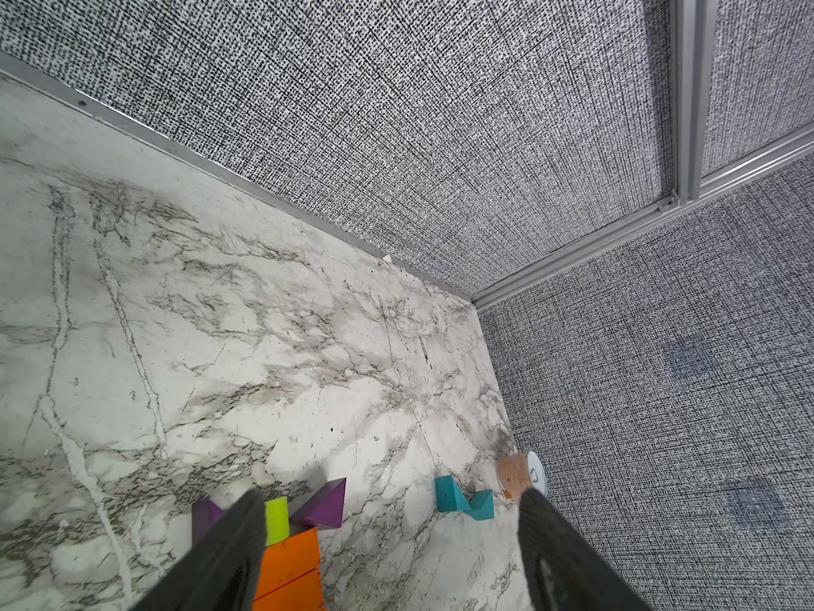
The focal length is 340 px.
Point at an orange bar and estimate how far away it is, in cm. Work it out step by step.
Location: (292, 556)
Edge pixels: (275, 544), (293, 580)
Size in pixels = sqrt((293 - 275)^2 + (580 - 544)^2) = 40 px
True size: about 3.1 cm
Depth = focal length * true size / size in pixels = 340 * 3.1 / 40 = 26.4 cm
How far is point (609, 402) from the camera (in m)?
0.676
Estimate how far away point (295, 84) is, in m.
0.361
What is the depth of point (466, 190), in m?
0.553
